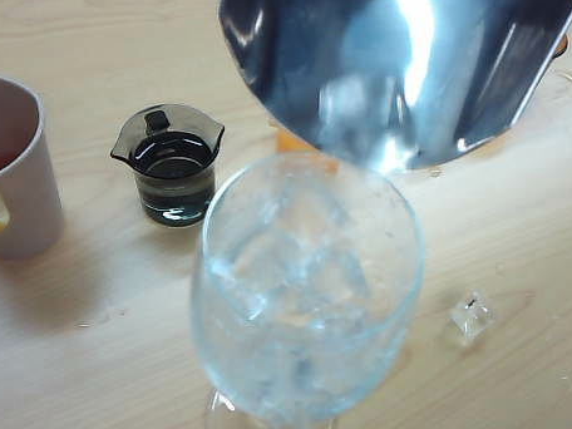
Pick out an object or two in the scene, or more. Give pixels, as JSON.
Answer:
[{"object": "scoop", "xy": [412, 40]}, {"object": "goblet", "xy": [307, 277]}]

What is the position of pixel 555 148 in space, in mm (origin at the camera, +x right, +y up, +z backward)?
(224, 55, -461)

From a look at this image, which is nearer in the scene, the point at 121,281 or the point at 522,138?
the point at 121,281

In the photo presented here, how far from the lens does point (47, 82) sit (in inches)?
17.78

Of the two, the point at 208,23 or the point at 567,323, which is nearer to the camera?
the point at 567,323

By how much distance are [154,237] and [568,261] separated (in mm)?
293

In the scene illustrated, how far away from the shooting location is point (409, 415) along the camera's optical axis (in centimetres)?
33.2

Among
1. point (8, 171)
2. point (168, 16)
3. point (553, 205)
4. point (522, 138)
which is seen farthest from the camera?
point (168, 16)

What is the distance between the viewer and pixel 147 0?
1.683 feet

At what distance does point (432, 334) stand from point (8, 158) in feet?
0.932

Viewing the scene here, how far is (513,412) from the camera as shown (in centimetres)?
33.7

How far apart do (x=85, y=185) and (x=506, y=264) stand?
11.73 inches

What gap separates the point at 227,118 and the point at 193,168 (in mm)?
100

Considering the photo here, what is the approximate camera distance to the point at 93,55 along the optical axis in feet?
1.546

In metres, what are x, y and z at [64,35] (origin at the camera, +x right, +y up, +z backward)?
(-0.176, 0.143, -0.480)

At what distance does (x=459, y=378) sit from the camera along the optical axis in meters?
0.346

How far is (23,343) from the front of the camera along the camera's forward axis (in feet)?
1.118

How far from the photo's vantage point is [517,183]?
0.437 metres
